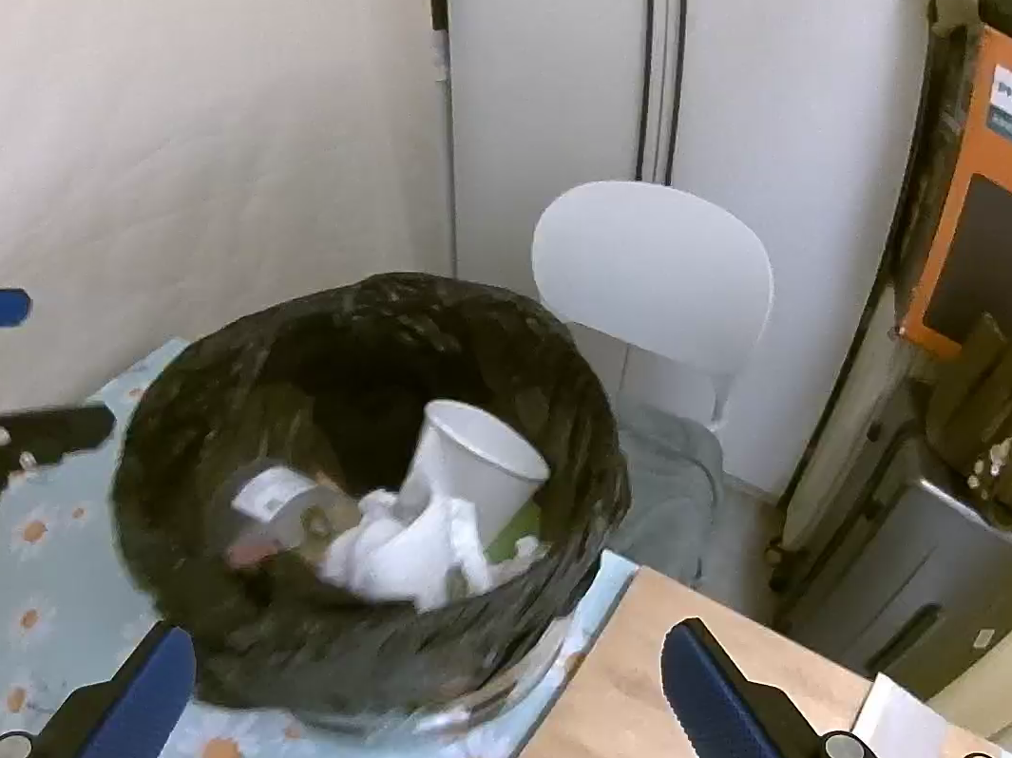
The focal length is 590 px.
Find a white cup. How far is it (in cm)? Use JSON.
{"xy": [477, 460], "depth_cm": 33.0}
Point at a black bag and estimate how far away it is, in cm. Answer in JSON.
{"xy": [324, 383], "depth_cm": 38.4}
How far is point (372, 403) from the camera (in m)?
0.406
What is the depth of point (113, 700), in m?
0.077
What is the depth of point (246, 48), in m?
0.602
